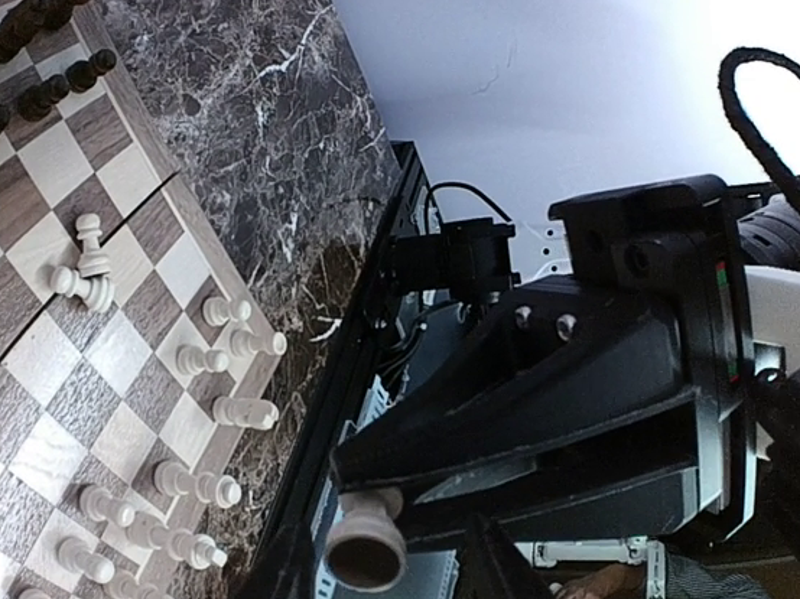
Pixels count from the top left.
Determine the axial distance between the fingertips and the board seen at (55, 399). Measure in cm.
7.5 cm
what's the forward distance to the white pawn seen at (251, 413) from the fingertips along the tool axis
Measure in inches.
5.5 in
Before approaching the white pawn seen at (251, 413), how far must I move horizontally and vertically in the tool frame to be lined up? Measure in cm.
left: 7.1 cm and down: 8.0 cm
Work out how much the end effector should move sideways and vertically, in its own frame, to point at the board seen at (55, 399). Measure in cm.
left: 13.8 cm and down: 2.8 cm
